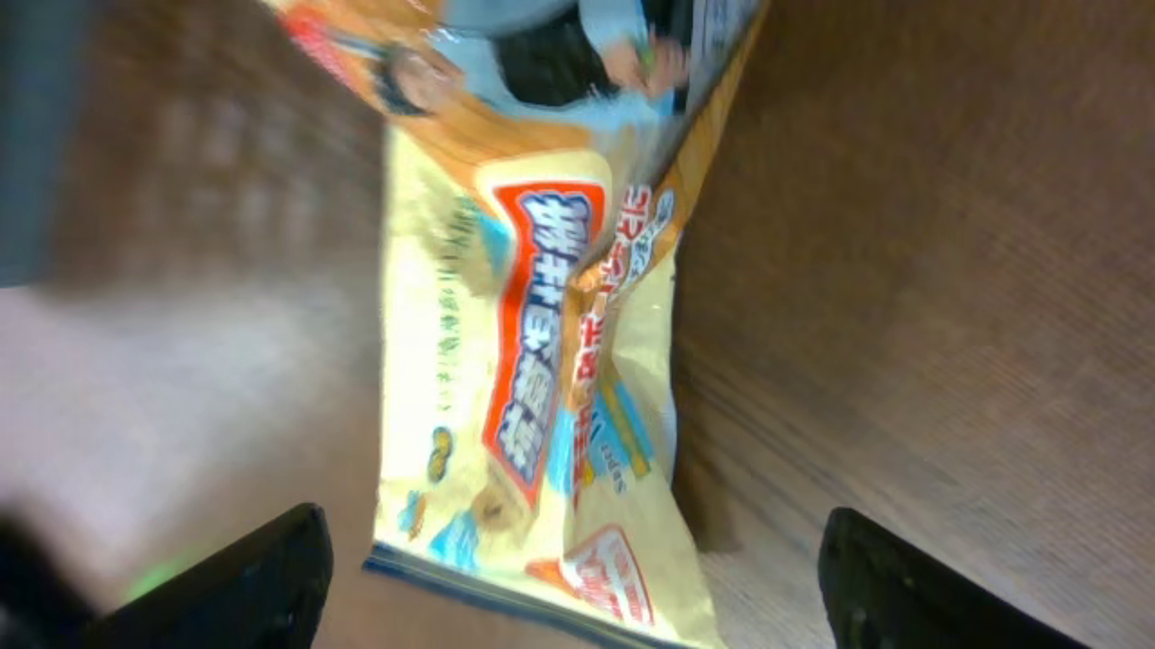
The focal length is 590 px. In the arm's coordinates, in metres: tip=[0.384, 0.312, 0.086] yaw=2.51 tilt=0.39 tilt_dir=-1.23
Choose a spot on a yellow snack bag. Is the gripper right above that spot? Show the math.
Yellow snack bag: pixel (551, 100)
Where the gripper would land: (662, 388)
Offset right in the image ≈ -0.019 m
Offset up in the image ≈ 0.074 m
Image right, in the arm's axes = (cos(yaw), sin(yaw)) = (cos(2.51), sin(2.51)) = (-0.807, 0.590)
Image up, in the arm's axes = (-sin(yaw), cos(yaw)) = (-0.590, -0.807)
Move = offset right × image right + offset up × image up = -0.019 × (-0.807, 0.590) + 0.074 × (-0.590, -0.807) = (-0.028, -0.071) m
Goal = tip + move = (0.384, 0.312) + (-0.028, -0.071) = (0.356, 0.241) m
Distance to move = √((-0.028)² + (-0.071)²) = 0.076 m
Lined up (within 0.02 m)? 0.076 ≥ 0.02, so no
